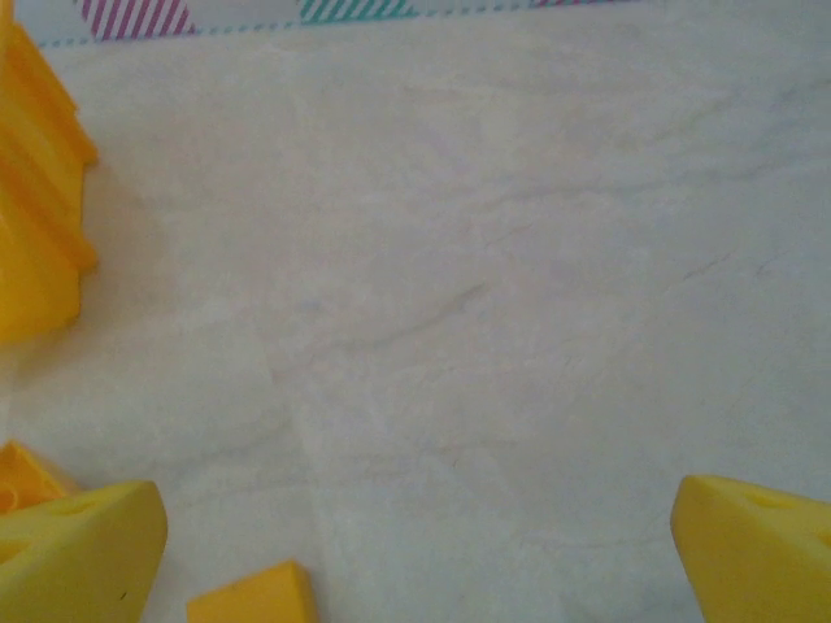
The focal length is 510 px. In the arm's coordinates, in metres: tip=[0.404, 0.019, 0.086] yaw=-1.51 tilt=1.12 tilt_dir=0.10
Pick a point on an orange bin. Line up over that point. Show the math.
Orange bin: pixel (34, 196)
Where the gripper would land: (437, 582)
Offset right in the picture ≈ -0.150 m
Offset up in the picture ≈ 0.127 m
Picture right, in the arm's axes = (cos(yaw), sin(yaw)) = (cos(-1.51), sin(-1.51)) = (0.061, -0.998)
Picture up, in the arm's axes = (-sin(yaw), cos(yaw)) = (0.998, 0.061)
Move = offset right × picture right + offset up × picture up = -0.150 × (0.061, -0.998) + 0.127 × (0.998, 0.061) = (0.118, 0.157) m
New position = tip + move = (0.404, 0.019) + (0.118, 0.157) = (0.522, 0.176) m
Distance to move = √(0.118² + 0.157²) = 0.196 m
Lined up already (within 0.02 m)? 0.196 ≥ 0.02, so no
